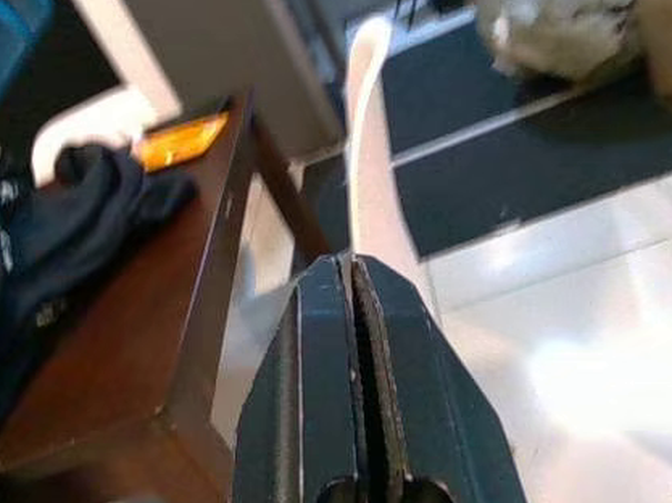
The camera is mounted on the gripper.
Tell me the distance from the viewpoint to pixel (131, 223).
A. 16 inches
B. 42 inches
C. 26 inches
D. 68 inches
C.

Depth to pixel (619, 419), please.
A. 27 inches
B. 43 inches
C. 115 inches
D. 71 inches
B.

How far from the camera would you say pixel (655, 428) is?
A. 15 inches
B. 25 inches
C. 42 inches
C.

Give me the range from the camera to pixel (132, 395).
A. 48 inches
B. 29 inches
C. 18 inches
C.

I'm checking: pixel (416, 394) further than 4 inches from the camera?
A. No
B. Yes
A.

